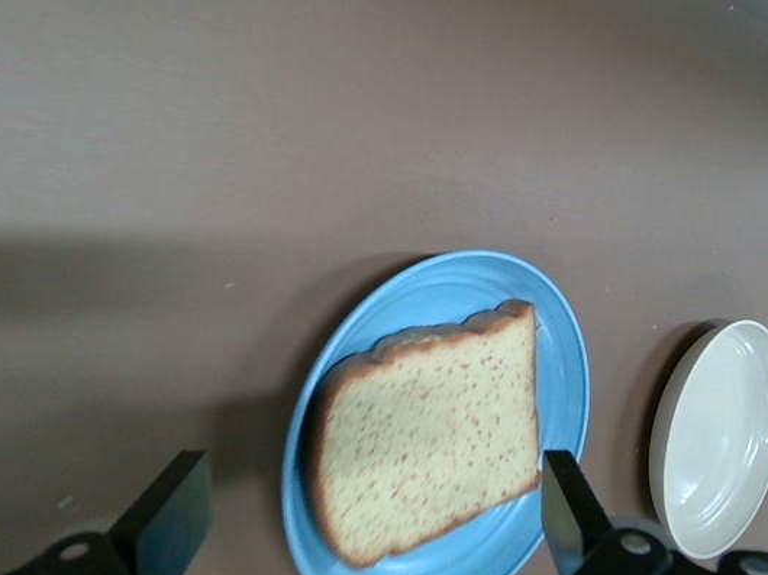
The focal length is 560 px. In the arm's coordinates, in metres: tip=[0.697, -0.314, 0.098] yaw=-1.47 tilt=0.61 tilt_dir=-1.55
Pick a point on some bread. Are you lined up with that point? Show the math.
Bread: at (431, 425)
Spot straight below the gripper: (254, 363)
Gap right in the picture ≈ 0.082 m
Gap up in the picture ≈ -0.044 m
Picture right, in the arm's axes = (cos(yaw), sin(yaw)) = (cos(-1.47), sin(-1.47)) = (0.101, -0.995)
Picture up, in the arm's axes = (-sin(yaw), cos(yaw)) = (0.995, 0.101)
Move = gap right × picture right + gap up × picture up = 0.082 × (0.101, -0.995) + (-0.044) × (0.995, 0.101) = (-0.035, -0.086) m
Target = tip + move = (0.697, -0.314) + (-0.035, -0.086) = (0.662, -0.400) m
Distance to move = √((-0.035)² + (-0.086)²) = 0.093 m
Lined up (within 0.02 m)? 0.093 ≥ 0.02, so no
